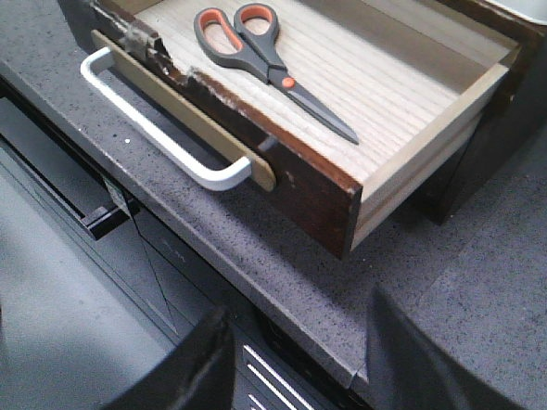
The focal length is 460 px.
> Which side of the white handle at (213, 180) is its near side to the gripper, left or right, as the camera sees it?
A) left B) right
B)
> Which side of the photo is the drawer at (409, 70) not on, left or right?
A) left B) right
A)
